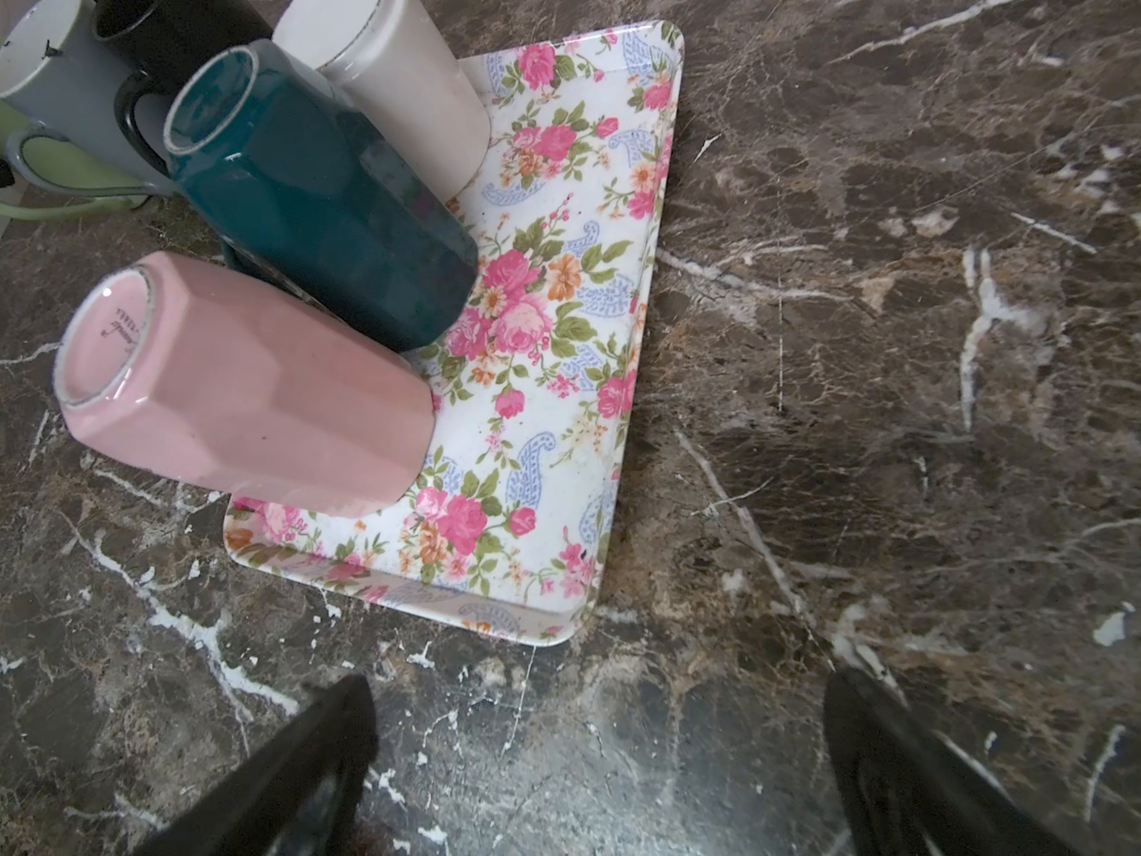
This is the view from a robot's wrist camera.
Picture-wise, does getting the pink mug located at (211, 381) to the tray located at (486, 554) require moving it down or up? Down
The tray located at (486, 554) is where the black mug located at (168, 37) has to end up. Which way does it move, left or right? Right
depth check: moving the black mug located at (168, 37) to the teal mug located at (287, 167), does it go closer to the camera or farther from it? Closer
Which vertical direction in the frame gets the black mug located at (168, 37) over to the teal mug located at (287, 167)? Down
